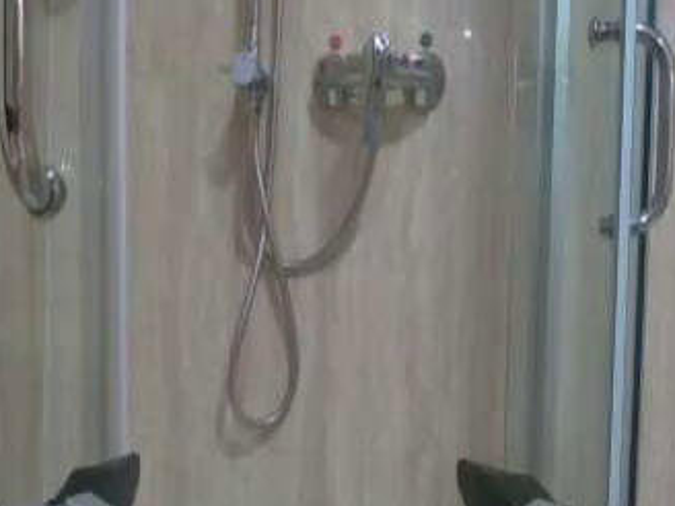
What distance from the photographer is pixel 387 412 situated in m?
1.12

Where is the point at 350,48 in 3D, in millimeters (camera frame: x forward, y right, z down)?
(1126, 21, -256)

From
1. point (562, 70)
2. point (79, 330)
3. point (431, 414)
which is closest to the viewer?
point (79, 330)

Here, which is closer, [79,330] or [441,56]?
[79,330]

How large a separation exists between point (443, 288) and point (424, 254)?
0.05m

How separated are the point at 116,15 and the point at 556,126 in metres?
0.78

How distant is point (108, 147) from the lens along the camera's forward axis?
369 millimetres

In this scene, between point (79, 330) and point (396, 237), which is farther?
point (396, 237)

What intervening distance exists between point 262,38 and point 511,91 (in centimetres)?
41.2

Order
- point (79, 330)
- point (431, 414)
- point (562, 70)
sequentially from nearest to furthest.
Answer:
point (79, 330), point (562, 70), point (431, 414)

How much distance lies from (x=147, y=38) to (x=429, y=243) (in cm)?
54.9

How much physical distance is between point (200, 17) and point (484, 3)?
1.547ft

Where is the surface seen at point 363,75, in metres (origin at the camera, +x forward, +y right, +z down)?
(1.059, 0.039, -0.209)

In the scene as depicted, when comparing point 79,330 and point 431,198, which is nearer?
point 79,330

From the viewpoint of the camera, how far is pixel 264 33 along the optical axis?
1.12 m

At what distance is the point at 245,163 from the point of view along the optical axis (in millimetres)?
1133

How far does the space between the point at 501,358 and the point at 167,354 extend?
55.5 cm

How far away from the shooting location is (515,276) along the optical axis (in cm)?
110.9

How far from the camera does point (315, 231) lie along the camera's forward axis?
1127mm

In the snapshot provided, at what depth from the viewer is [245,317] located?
3.712 ft

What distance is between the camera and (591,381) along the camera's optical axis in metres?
0.71

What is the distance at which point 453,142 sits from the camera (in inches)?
44.02

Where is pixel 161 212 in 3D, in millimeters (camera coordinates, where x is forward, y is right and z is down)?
(1139, -304, -53)
